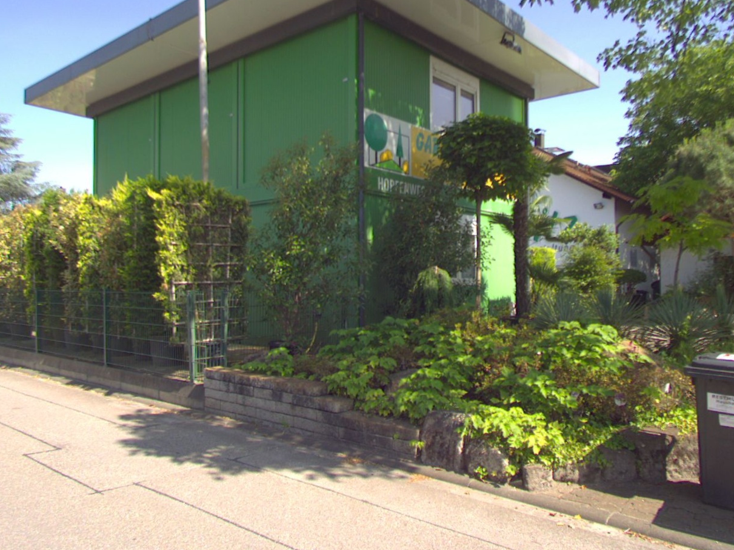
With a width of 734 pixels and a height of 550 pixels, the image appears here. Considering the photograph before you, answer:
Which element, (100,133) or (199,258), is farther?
(100,133)

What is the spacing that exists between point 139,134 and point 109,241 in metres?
6.09

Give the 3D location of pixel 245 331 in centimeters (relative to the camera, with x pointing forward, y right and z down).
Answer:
(831, -167, 75)

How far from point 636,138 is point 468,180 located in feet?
86.7

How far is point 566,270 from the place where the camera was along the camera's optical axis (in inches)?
528

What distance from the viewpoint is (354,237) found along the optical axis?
811 cm

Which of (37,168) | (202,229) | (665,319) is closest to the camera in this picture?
(665,319)

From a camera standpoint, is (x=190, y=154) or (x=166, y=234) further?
(x=190, y=154)

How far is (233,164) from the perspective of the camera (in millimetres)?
11512

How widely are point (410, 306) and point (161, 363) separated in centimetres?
419

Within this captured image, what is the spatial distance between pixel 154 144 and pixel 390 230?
272 inches

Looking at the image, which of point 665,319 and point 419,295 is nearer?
point 665,319

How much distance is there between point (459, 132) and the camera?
974 cm

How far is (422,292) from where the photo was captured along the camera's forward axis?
8957 mm

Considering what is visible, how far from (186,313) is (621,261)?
10.7 metres

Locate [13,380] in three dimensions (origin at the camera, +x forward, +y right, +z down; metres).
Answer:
(9.34, -5.54, 1.61)

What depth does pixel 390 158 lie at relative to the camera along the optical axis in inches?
402

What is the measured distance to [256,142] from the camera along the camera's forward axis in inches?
437

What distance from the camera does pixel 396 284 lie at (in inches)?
382

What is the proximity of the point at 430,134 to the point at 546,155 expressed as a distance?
7.21ft

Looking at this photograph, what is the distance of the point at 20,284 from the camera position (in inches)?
431

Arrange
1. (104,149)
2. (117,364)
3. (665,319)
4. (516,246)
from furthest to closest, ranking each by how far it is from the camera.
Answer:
(104,149) → (516,246) → (117,364) → (665,319)

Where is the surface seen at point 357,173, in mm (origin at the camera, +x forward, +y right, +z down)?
(7943, -126, -1302)
